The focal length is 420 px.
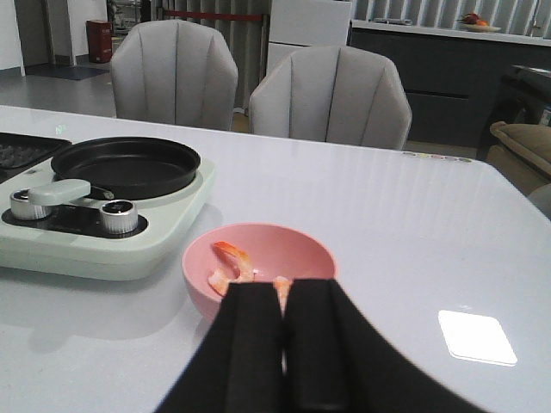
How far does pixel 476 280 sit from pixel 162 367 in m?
0.343

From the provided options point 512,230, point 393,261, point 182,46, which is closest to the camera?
point 393,261

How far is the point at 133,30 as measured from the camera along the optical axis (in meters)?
1.680

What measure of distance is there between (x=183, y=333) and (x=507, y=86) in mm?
2096

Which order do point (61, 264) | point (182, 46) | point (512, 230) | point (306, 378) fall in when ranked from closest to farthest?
point (306, 378)
point (61, 264)
point (512, 230)
point (182, 46)

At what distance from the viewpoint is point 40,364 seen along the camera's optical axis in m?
0.319

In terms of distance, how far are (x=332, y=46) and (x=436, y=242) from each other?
958 mm

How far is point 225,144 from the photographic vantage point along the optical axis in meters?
0.830

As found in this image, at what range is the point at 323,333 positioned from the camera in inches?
3.35

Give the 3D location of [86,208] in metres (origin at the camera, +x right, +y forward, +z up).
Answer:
(-0.180, 0.411, -0.012)

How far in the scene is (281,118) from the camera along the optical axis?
4.294 ft

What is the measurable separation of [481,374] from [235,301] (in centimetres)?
32.8

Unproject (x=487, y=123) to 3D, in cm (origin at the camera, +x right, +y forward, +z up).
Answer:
(100.9, 201.0, 34.4)

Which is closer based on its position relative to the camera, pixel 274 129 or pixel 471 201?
pixel 471 201

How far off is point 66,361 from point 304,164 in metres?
0.523

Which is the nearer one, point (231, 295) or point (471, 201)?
point (231, 295)

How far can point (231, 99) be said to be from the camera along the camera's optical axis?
1.690 meters

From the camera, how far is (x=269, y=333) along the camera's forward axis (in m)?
0.084

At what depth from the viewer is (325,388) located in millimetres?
72

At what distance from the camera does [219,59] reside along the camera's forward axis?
1.678 metres

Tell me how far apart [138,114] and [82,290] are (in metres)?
1.431

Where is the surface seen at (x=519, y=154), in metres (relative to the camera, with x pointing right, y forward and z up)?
(0.823, 1.428, 0.141)

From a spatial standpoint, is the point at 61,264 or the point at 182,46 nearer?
the point at 61,264
